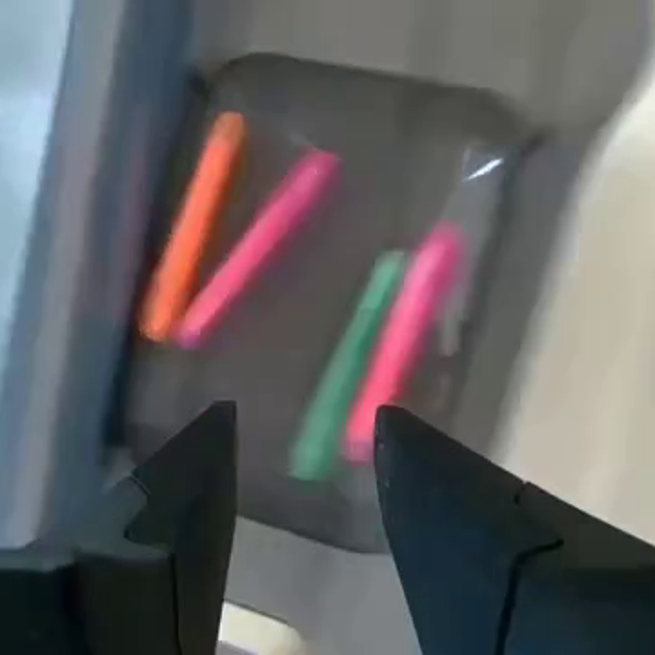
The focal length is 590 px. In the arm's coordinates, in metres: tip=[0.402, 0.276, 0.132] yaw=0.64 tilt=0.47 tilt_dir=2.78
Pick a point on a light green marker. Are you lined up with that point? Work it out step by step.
Light green marker: at (321, 435)
Spot straight below the gripper: (369, 399)
Offset right in the picture ≈ -0.017 m
Offset up in the picture ≈ -0.013 m
Picture right, in the arm's axes = (cos(yaw), sin(yaw)) = (cos(0.64), sin(0.64)) = (0.802, 0.597)
Picture up, in the arm's axes = (-sin(yaw), cos(yaw)) = (-0.597, 0.802)
Move = offset right × picture right + offset up × picture up = -0.017 × (0.802, 0.597) + (-0.013) × (-0.597, 0.802) = (-0.006, -0.021) m
New position = tip + move = (0.402, 0.276) + (-0.006, -0.021) = (0.396, 0.255) m
Length of the move = √((-0.006)² + (-0.021)²) = 0.022 m
Lined up (within 0.02 m)? 0.022 ≥ 0.02, so no
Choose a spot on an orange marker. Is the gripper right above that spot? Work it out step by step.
Orange marker: at (171, 288)
Spot straight below the gripper: (369, 399)
Offset right in the picture ≈ -0.070 m
Offset up in the picture ≈ 0.041 m
Picture right, in the arm's axes = (cos(yaw), sin(yaw)) = (cos(0.64), sin(0.64)) = (0.802, 0.597)
Picture up, in the arm's axes = (-sin(yaw), cos(yaw)) = (-0.597, 0.802)
Move = offset right × picture right + offset up × picture up = -0.070 × (0.802, 0.597) + 0.041 × (-0.597, 0.802) = (-0.081, -0.009) m
New position = tip + move = (0.402, 0.276) + (-0.081, -0.009) = (0.321, 0.267) m
Length of the move = √((-0.081)² + (-0.009)²) = 0.081 m
Lined up (within 0.02 m)? 0.081 ≥ 0.02, so no
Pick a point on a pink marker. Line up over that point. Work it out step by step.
Pink marker: at (301, 190)
Spot straight below the gripper: (369, 399)
Offset right in the picture ≈ -0.022 m
Offset up in the picture ≈ 0.075 m
Picture right, in the arm's axes = (cos(yaw), sin(yaw)) = (cos(0.64), sin(0.64)) = (0.802, 0.597)
Picture up, in the arm's axes = (-sin(yaw), cos(yaw)) = (-0.597, 0.802)
Move = offset right × picture right + offset up × picture up = -0.022 × (0.802, 0.597) + 0.075 × (-0.597, 0.802) = (-0.062, 0.047) m
New position = tip + move = (0.402, 0.276) + (-0.062, 0.047) = (0.340, 0.323) m
Length of the move = √((-0.062)² + 0.047²) = 0.078 m
Lined up before the move (within 0.02 m)? 0.078 ≥ 0.02, so no
